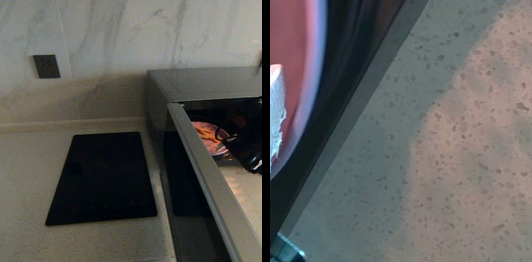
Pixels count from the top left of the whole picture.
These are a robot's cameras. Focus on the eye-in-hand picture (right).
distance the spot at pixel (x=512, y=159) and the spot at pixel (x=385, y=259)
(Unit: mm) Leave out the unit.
128
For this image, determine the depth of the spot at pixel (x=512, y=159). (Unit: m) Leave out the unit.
0.220
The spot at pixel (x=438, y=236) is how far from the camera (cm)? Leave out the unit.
26.8
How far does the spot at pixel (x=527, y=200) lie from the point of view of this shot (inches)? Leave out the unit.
9.1
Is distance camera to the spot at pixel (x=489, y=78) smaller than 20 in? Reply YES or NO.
YES.
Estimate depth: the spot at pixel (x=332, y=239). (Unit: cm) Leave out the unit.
30.3
